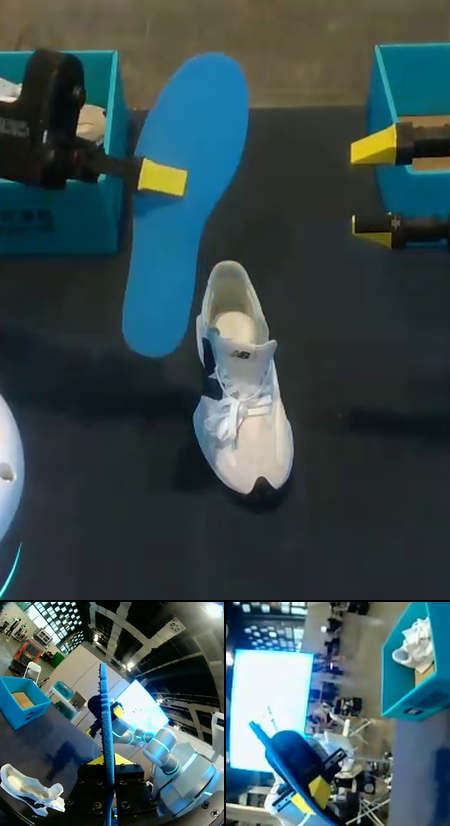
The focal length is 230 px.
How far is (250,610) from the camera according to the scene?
6.247 metres

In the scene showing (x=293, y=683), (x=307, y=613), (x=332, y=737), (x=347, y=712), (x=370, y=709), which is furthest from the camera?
(x=307, y=613)

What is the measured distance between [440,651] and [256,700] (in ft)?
5.193

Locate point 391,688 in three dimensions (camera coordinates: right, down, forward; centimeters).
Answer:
(20.0, -9.9, 84.0)

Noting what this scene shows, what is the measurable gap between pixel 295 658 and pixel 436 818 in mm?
1544

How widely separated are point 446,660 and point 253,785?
6.883 meters

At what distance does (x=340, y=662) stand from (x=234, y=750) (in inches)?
202.46

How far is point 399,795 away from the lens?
0.873 m

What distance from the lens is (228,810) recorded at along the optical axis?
17.704 ft

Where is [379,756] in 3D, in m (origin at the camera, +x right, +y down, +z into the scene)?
(0.666, 0.671, 3.548)

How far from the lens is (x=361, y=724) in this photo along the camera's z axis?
14.546ft

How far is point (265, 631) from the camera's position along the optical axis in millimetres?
6600

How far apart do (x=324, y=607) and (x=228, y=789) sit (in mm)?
6244

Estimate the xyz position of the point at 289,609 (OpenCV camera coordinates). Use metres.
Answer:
(-1.415, -3.213, 6.307)

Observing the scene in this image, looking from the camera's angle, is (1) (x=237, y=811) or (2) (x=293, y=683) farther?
(1) (x=237, y=811)

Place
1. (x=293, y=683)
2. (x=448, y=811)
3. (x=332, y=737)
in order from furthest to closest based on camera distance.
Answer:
(x=332, y=737)
(x=293, y=683)
(x=448, y=811)

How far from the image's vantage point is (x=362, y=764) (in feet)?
10.677

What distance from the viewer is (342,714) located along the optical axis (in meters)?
5.076

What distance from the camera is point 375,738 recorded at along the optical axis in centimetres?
390.5

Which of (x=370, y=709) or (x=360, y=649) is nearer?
(x=370, y=709)

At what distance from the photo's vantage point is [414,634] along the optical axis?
67.0 centimetres

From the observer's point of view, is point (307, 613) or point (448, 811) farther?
point (307, 613)

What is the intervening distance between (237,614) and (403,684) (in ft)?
23.443
